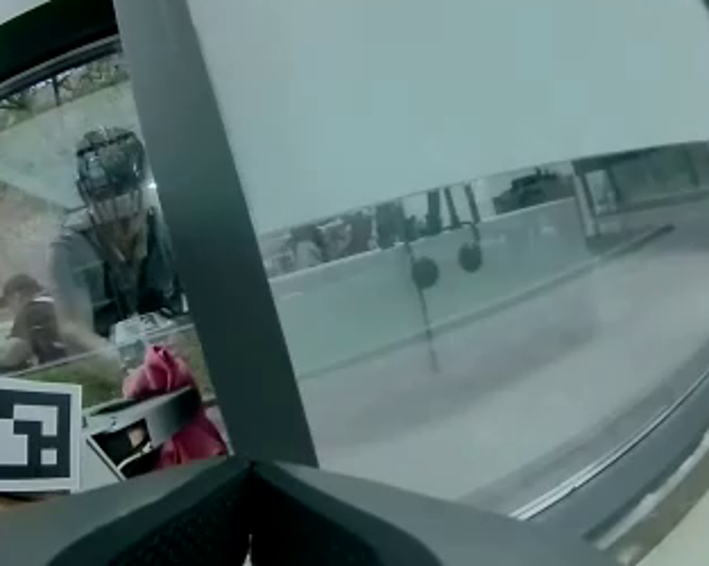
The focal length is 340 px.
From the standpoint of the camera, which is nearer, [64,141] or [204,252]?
[204,252]

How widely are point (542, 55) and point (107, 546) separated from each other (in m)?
0.601

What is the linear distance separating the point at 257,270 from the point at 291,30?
0.258m

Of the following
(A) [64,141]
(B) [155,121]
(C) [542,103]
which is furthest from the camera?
(C) [542,103]

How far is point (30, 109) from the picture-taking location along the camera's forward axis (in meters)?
0.273

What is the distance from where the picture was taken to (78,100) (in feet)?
0.965

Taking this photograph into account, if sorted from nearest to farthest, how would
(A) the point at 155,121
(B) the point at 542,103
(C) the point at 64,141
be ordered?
1. (A) the point at 155,121
2. (C) the point at 64,141
3. (B) the point at 542,103

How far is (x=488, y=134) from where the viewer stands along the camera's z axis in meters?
0.384

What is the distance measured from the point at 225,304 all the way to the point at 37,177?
13.46 inches

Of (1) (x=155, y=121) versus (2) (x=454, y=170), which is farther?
(2) (x=454, y=170)

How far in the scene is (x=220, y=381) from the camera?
227 millimetres

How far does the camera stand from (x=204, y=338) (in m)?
0.223

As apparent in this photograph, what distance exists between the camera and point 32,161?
29.0 centimetres

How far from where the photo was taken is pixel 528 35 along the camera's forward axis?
0.409 meters

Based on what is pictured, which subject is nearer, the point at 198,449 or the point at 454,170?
the point at 198,449

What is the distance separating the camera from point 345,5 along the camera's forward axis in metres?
0.319

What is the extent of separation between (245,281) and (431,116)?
271 millimetres

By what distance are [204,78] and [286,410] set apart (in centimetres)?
26.2

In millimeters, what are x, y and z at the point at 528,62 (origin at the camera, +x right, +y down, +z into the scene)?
(242, -282, 406)

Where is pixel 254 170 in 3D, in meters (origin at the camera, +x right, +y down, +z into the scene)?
(-0.088, -0.104, 0.294)

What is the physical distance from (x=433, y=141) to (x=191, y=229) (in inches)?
10.60

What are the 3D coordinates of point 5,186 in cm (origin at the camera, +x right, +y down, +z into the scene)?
(-43.5, -13.2, 28.2)

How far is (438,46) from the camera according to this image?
358 mm
